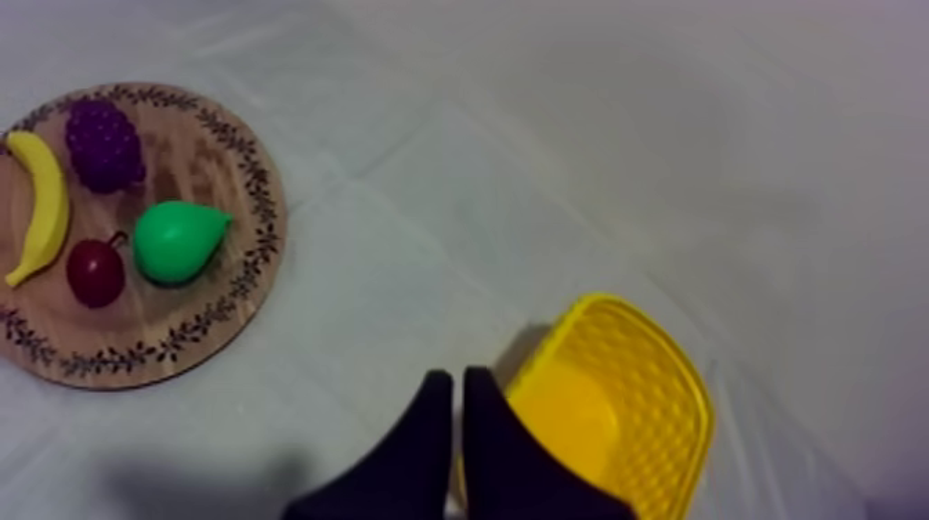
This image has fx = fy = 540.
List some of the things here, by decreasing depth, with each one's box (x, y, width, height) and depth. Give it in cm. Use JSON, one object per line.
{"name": "yellow plastic basket", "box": [506, 295, 207, 225], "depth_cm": 50.9}
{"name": "round wooden board", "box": [0, 83, 286, 306], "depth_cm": 43.6}
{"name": "purple toy grapes", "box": [65, 100, 80, 94], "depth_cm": 35.0}
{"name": "green toy pear", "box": [133, 201, 99, 84], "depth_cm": 34.2}
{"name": "red toy cherry", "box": [66, 231, 61, 77], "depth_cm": 31.0}
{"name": "yellow toy banana", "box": [6, 131, 63, 157], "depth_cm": 31.0}

